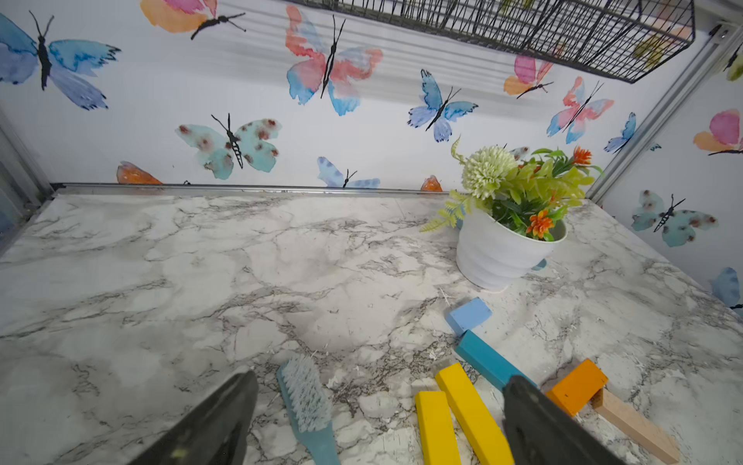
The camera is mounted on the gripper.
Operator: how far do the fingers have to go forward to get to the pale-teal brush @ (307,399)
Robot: Approximately 0.09 meters.
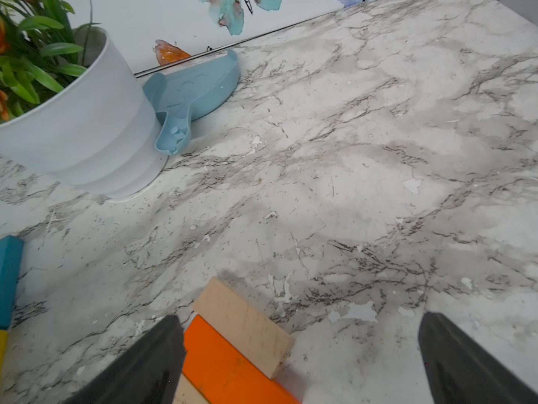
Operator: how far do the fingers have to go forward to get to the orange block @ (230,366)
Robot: Approximately 0.04 meters.
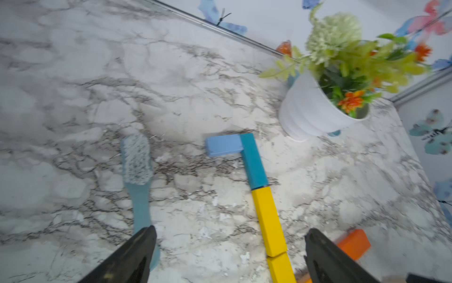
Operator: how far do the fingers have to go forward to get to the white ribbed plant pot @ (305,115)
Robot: Approximately 0.20 meters.
